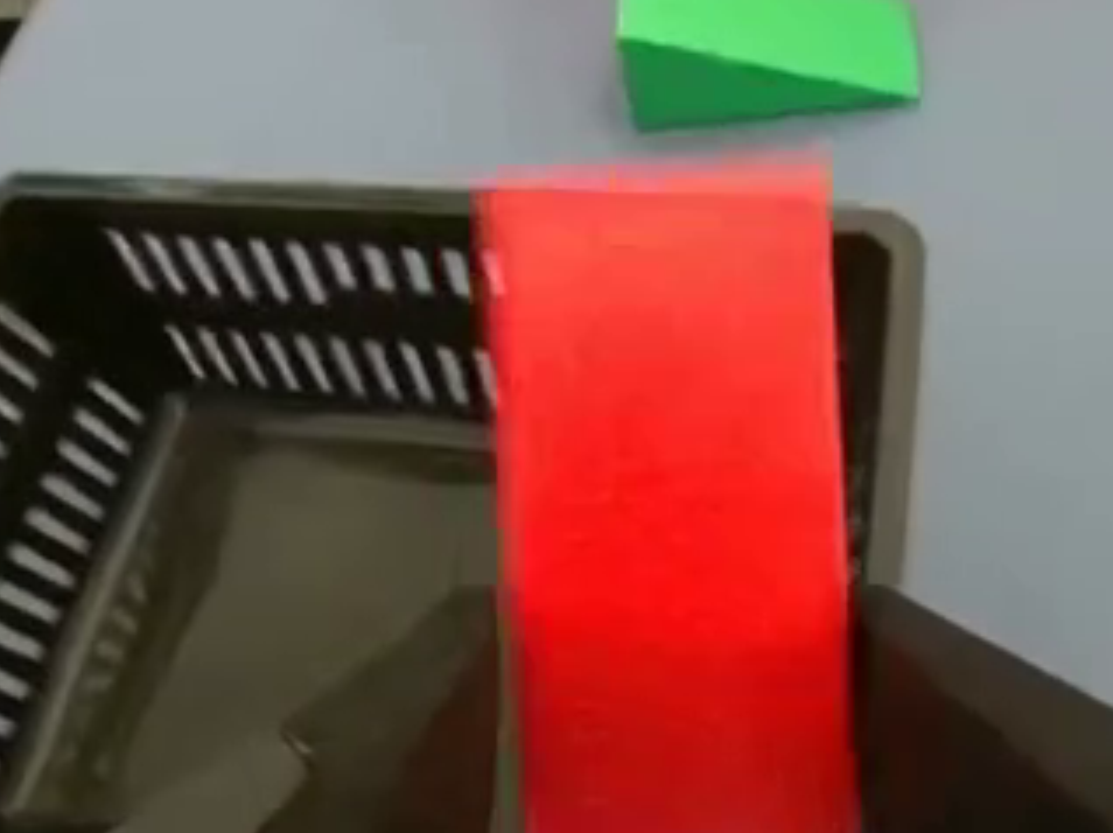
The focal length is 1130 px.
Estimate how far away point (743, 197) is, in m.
0.099
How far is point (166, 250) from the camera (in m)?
0.197
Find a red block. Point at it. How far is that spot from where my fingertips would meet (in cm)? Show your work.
Where the fingertips would meet: pixel (663, 628), depth ≈ 10.9 cm
Red block: pixel (666, 519), depth ≈ 10.0 cm
Forward = object depth - fingertip depth = 10.0 - 10.9 = -0.9 cm
Right of the fingertips ≈ -0.1 cm
Down from the fingertips ≈ -1.1 cm
Straight-line distance = sqrt(forward^2 + right^2 + down^2) = sqrt((-0.9)^2 + (-0.1)^2 + (-1.1)^2) = 1.4 cm
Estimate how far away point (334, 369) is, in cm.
21.0
